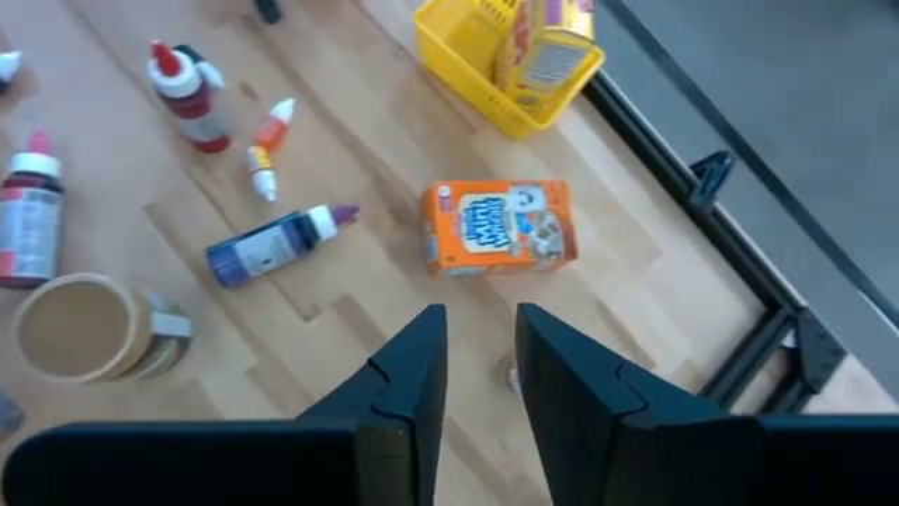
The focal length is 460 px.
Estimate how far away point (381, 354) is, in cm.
7.7
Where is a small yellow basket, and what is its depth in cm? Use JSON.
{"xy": [464, 27], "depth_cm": 46.3}
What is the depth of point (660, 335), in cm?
43.3
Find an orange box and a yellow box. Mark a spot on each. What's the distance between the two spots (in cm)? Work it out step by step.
Orange box: at (497, 222), depth: about 38.0 cm
Yellow box: at (548, 44), depth: about 34.1 cm
Difference across the image: about 13.6 cm
Depth difference = 38.0 - 34.1 = 3.9 cm
Total distance = sqrt(difference across the image^2 + depth difference^2) = sqrt(13.6^2 + 3.9^2) = 14.1 cm
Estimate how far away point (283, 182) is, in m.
0.393
